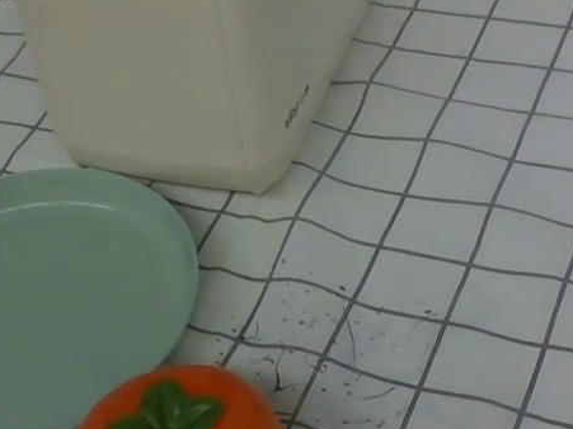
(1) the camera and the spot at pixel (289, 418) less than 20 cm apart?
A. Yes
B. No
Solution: B
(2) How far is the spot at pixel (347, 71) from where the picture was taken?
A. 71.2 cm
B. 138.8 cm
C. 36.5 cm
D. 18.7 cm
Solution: A
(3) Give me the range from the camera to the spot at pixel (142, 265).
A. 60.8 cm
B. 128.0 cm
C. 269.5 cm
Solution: A
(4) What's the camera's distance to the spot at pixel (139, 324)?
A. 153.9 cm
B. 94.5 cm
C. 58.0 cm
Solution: C
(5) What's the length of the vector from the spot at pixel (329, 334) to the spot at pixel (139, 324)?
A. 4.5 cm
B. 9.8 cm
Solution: B
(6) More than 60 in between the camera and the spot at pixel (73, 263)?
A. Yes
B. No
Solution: B
